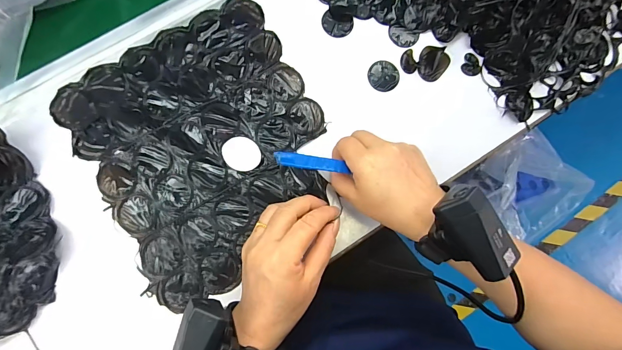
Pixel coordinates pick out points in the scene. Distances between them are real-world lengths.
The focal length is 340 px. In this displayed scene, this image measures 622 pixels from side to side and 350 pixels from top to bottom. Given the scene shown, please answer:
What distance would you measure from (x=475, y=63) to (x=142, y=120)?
379 millimetres

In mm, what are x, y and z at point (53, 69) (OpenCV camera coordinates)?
(-275, -113, 351)

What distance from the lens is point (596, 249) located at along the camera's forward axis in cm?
116.7

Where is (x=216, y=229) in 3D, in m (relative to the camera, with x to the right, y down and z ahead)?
(-0.100, 0.058, 0.354)

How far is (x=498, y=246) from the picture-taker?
0.25 meters

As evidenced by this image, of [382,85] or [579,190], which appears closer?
[382,85]

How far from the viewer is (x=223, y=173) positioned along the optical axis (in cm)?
35.7

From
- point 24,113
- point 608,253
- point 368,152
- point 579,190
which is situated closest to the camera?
point 368,152

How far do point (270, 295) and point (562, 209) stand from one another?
0.86m

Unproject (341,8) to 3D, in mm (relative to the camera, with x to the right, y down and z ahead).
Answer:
(34, -193, 387)

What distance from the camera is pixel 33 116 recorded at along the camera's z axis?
0.34 m

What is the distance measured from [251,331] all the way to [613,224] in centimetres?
138.2

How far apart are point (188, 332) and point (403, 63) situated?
347 millimetres

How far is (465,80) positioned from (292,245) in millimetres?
283

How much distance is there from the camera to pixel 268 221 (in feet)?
1.01

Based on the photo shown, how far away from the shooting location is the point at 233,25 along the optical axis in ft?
1.23

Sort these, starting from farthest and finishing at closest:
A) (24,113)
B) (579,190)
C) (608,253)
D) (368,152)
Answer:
1. (608,253)
2. (579,190)
3. (24,113)
4. (368,152)

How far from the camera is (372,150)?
11.80 inches

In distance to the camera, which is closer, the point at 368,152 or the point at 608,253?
the point at 368,152

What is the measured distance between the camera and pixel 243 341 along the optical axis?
0.29 metres

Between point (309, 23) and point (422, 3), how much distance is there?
130 millimetres

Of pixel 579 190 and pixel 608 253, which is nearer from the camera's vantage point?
pixel 579 190

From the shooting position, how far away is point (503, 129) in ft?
1.29
